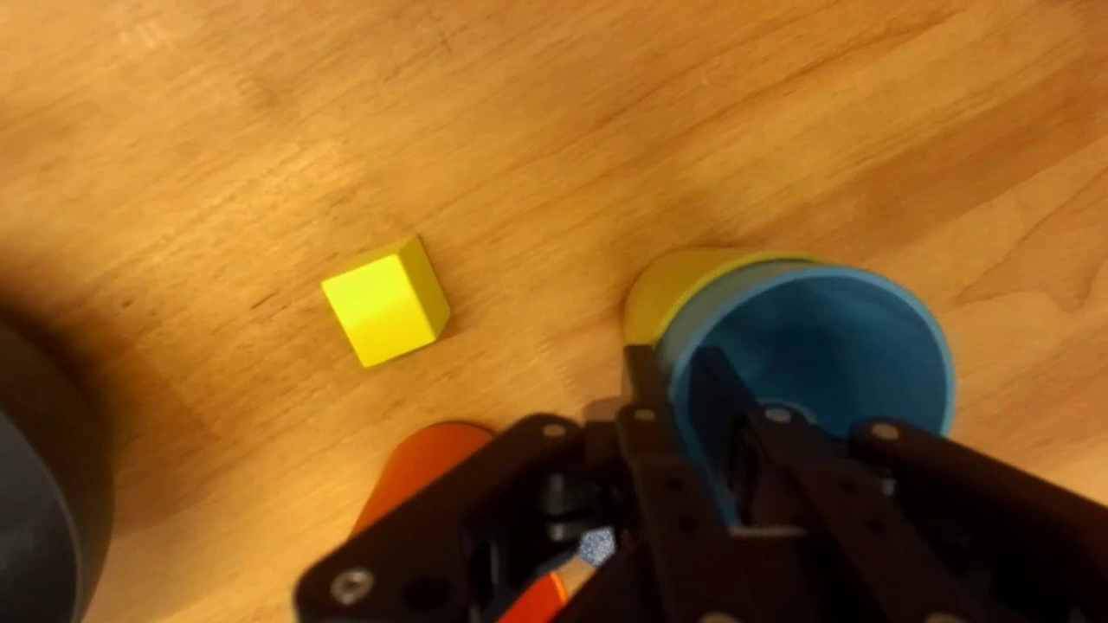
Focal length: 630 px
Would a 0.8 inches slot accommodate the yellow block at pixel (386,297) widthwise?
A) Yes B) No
B
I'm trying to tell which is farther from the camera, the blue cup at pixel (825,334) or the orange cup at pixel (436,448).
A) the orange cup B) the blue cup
A
